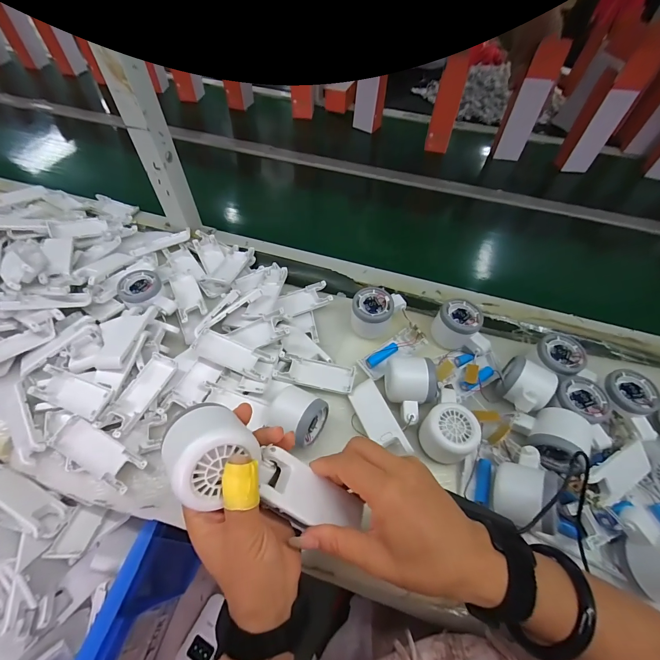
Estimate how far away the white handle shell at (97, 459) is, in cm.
36.8
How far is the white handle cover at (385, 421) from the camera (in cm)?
39.8
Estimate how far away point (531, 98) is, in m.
0.733
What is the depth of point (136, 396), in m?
0.390
